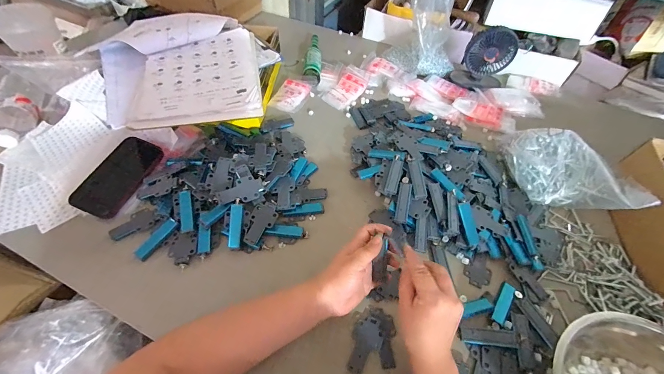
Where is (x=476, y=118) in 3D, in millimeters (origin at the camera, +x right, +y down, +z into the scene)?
(369, -174, 712)

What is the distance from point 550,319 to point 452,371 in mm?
218

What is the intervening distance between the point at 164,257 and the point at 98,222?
156 mm

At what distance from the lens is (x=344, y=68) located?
796 mm

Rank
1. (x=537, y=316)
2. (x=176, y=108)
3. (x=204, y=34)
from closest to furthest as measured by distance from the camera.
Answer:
(x=537, y=316) → (x=176, y=108) → (x=204, y=34)

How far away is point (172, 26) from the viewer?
0.623 m

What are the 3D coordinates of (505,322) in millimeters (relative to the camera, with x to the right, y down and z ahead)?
(260, 203, 418)

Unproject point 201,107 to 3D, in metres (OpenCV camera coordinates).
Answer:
(-0.238, -0.145, 0.511)

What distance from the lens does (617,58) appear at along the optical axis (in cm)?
93.5

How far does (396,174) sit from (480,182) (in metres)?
0.182

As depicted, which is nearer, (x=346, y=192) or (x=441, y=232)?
(x=441, y=232)

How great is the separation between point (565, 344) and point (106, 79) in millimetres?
868

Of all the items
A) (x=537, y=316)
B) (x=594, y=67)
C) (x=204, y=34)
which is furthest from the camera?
(x=594, y=67)

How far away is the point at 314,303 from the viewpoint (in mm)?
355

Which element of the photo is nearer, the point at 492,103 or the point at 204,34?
the point at 204,34

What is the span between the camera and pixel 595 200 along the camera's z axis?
0.525 meters

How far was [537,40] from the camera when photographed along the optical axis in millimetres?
846

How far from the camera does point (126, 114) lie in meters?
0.487

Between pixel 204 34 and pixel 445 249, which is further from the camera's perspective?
pixel 204 34

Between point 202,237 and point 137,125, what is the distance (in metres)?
0.220

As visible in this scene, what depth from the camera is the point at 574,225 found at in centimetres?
54.0

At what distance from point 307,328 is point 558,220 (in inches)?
20.53

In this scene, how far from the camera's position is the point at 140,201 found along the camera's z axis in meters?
0.511
